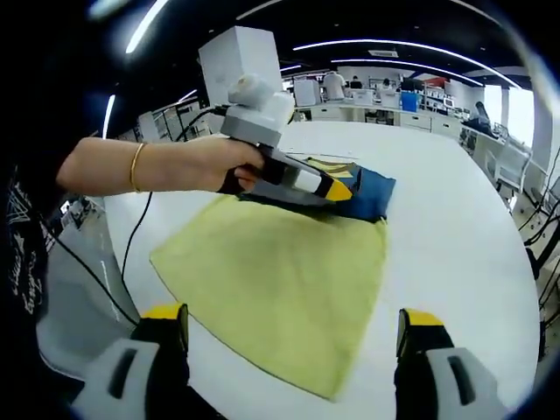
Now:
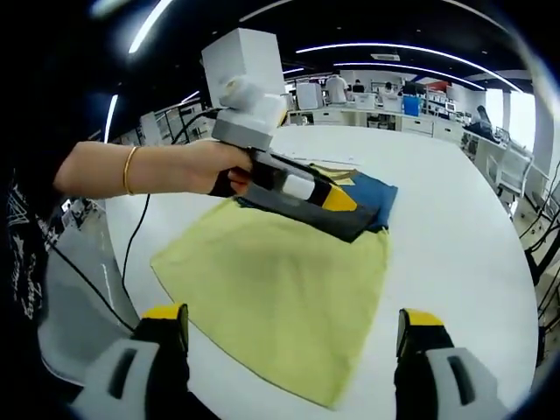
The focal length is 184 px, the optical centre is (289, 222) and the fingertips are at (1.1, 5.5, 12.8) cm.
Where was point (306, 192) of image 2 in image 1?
[313, 186]
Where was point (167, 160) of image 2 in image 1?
[176, 157]
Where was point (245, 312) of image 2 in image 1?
[245, 304]
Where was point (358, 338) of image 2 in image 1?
[358, 327]
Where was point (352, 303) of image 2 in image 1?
[352, 293]
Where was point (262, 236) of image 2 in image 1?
[262, 228]
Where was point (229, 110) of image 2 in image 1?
[239, 107]
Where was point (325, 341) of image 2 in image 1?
[325, 332]
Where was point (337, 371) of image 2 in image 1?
[337, 363]
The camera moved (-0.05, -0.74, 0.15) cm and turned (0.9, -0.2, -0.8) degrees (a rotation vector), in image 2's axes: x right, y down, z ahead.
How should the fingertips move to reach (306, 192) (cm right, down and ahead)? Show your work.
In image 1: (313, 186)
Lens distortion: small
With the camera's turn undone = (313, 186) rotated by (-0.9, 0.2, 0.8) degrees = (314, 189)
Shift in x = 314 - 306 = 8 px, too small to triangulate
Depth ≈ 19.4 cm
Right of the camera = (x - centre x) * depth / focal length = (306 - 289) * 19.4 / 184 = 1.8 cm
Down from the camera = (y - centre y) * depth / focal length = (192 - 222) * 19.4 / 184 = -3.2 cm
From the fingertips = (right, down, depth) - fingertips = (1.8, -3.2, 19.4) - (1.1, 5.5, 12.8) = (0.7, -8.7, 6.6) cm
Between the fingers? no
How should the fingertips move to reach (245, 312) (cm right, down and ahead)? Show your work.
In image 1: (245, 304)
Lens distortion: too large to triangulate
Depth ≈ 18.9 cm
Right of the camera ≈ -5.0 cm
Down from the camera ≈ 10.3 cm
From the fingertips = (right, down, depth) - fingertips = (-5.0, 10.3, 18.9) - (1.1, 5.5, 12.8) = (-6.1, 4.8, 6.1) cm
Between the fingers? no
